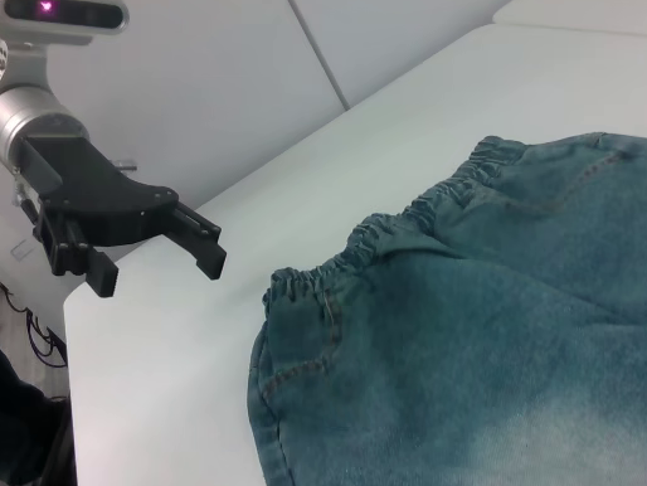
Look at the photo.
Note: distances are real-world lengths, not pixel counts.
Distance from the spot at column 477, row 1 to the spot at column 105, row 331? Answer: Approximately 58.5 centimetres.
Compute the norm of the vector from the spot at column 637, row 97 to the spot at column 405, row 477. Answer: Approximately 36.8 centimetres.
Please report how much more distance separates the camera from the spot at column 105, row 331 than from the spot at column 405, row 477. Answer: Approximately 33.0 centimetres.
